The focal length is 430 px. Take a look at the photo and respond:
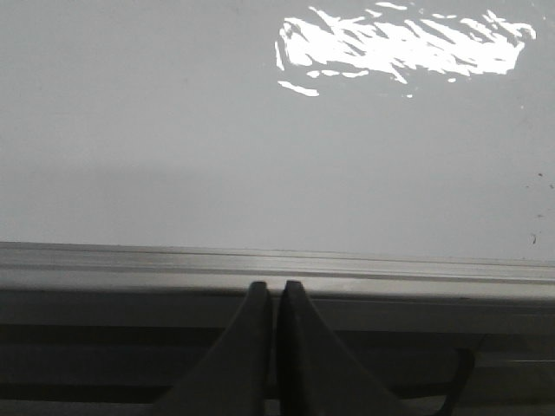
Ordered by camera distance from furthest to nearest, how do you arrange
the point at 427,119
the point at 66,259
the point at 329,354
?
1. the point at 427,119
2. the point at 66,259
3. the point at 329,354

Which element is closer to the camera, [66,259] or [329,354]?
[329,354]

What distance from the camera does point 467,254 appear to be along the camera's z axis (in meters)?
0.194

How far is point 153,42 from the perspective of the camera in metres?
0.193

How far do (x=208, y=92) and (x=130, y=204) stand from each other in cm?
6.0

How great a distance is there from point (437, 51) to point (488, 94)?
3.2cm

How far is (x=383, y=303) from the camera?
7.38 inches

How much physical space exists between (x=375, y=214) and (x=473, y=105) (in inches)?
2.80

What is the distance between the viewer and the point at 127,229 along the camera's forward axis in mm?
183

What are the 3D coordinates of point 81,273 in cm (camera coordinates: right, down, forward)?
(-8.1, 3.4, 17.6)

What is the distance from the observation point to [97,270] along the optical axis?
0.177 metres

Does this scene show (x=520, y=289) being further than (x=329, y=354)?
Yes

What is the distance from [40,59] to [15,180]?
0.054 metres

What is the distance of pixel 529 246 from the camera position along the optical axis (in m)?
0.197

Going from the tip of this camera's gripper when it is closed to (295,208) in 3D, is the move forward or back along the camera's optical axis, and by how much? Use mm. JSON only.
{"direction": "forward", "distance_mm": 74}

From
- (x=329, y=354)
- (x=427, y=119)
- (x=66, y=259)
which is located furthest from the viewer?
(x=427, y=119)

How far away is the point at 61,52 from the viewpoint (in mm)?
189

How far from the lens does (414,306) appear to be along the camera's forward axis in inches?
7.44

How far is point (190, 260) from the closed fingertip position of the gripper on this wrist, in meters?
0.076

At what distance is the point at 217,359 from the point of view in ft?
0.249

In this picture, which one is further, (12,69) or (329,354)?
(12,69)

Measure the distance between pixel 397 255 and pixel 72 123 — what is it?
0.503ft

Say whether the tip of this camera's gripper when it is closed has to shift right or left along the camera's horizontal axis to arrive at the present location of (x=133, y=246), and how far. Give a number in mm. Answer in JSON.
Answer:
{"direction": "left", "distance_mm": 61}

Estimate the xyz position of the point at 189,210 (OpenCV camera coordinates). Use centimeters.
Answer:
(-3.9, 0.8, 18.6)

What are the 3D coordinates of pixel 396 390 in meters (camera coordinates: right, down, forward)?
(0.059, 0.099, 0.213)

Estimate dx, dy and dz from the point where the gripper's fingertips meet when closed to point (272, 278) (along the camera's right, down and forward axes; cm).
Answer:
(-0.2, 0.4, 6.6)

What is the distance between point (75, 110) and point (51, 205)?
0.042 meters
